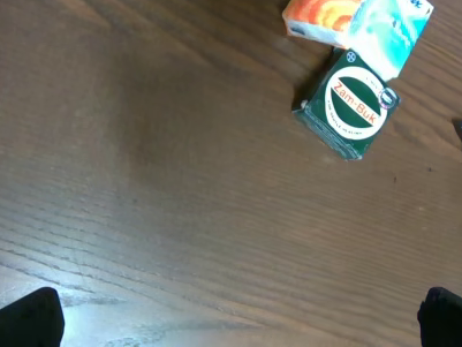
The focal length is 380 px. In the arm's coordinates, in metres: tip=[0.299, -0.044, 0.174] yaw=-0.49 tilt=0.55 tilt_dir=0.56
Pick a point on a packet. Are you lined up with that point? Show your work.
Packet: pixel (346, 111)
Where the gripper would land: (161, 227)
Offset right in the image ~ 0.134 m
Offset up in the image ~ 0.089 m
Image right, in the arm's axes = (cos(yaw), sin(yaw)) = (cos(-0.49), sin(-0.49)) = (0.882, -0.471)
Image up, in the arm's axes = (-sin(yaw), cos(yaw)) = (0.471, 0.882)
Move = offset right * image right + offset up * image up = 0.134 * (0.882, -0.471) + 0.089 * (0.471, 0.882) = (0.160, 0.015) m
Target = tip + move = (0.299, -0.044) + (0.160, 0.015) = (0.459, -0.029) m
Distance to move = sqrt(0.160**2 + 0.015**2) = 0.161 m
Lined up (within 0.02 m)? 0.161 >= 0.02, so no
